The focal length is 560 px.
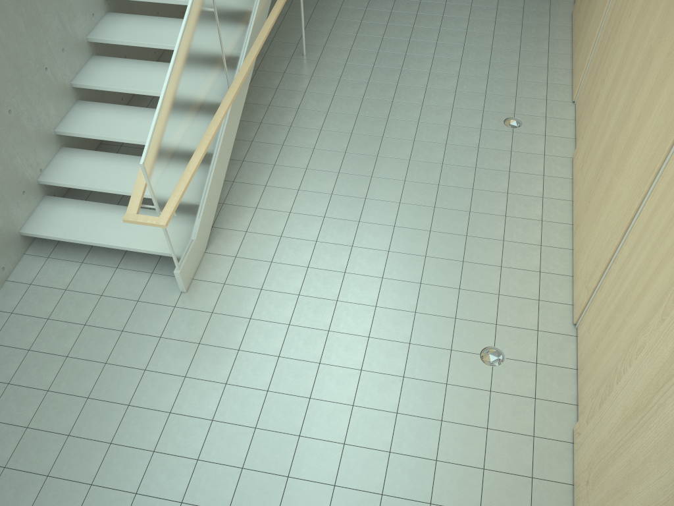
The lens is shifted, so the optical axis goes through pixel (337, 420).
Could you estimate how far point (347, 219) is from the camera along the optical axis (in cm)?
508

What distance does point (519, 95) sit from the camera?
604cm

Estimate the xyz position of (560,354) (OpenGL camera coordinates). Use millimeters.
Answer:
(1711, 503, -4281)

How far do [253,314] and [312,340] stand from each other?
1.82 feet

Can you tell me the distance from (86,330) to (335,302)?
201 centimetres

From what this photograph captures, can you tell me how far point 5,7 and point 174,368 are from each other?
305 cm

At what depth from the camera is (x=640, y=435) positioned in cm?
282

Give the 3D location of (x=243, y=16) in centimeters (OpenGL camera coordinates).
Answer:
(-82, 353, -490)

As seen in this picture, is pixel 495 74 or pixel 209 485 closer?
pixel 209 485

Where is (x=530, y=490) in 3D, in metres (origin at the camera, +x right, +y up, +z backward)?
(1.28, -0.46, -3.72)

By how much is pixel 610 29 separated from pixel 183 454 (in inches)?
206

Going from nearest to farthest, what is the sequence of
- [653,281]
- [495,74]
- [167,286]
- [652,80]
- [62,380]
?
[653,281], [652,80], [62,380], [167,286], [495,74]

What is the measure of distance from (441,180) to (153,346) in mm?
3130

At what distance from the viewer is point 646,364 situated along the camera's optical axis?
9.52ft

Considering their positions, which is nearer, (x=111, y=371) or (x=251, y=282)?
(x=111, y=371)

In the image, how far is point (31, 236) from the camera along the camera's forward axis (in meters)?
4.97

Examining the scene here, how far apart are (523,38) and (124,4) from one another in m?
4.50

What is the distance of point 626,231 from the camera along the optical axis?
3.62m

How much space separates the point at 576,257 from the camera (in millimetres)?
4658

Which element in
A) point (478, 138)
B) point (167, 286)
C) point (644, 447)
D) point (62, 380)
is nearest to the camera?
point (644, 447)

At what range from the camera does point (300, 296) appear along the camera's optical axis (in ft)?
15.1

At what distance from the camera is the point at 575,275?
4605mm
